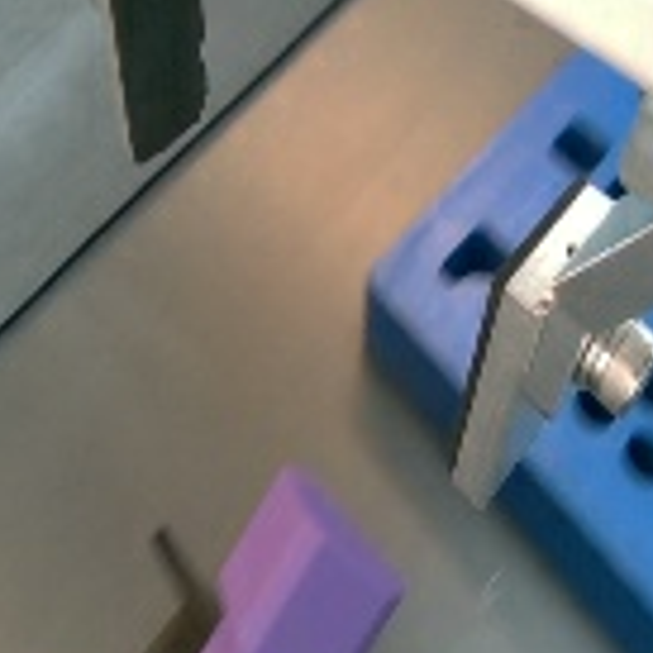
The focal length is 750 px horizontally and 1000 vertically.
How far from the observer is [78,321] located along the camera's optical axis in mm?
416

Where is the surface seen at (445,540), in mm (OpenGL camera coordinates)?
(58, -79, -361)

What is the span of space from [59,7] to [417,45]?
0.220 m

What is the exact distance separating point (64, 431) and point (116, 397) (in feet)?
0.101

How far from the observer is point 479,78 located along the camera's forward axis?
480 millimetres

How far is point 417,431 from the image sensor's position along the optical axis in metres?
0.385

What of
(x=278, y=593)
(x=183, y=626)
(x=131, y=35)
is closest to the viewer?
(x=131, y=35)

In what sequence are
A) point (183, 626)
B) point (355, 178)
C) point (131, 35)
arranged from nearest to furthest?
point (131, 35), point (183, 626), point (355, 178)

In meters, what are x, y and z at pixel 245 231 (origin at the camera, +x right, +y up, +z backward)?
(-0.048, 0.041, -0.438)

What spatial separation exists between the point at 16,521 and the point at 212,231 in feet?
0.541

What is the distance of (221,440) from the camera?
38.5 centimetres

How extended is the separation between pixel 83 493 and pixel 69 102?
0.170m

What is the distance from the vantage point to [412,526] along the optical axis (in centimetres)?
36.4

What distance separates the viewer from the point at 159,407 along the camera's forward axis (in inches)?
15.47

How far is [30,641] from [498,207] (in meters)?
0.278

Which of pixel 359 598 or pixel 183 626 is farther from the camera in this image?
pixel 183 626

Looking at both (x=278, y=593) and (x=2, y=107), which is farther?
(x=2, y=107)

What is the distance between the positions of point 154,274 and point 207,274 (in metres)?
0.031

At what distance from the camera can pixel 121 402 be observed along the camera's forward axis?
395mm

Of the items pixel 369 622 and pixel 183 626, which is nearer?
pixel 369 622

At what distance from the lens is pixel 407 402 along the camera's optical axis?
1.284 ft

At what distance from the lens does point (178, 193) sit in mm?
451

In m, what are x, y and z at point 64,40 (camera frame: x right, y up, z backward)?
(-0.149, 0.122, -0.423)
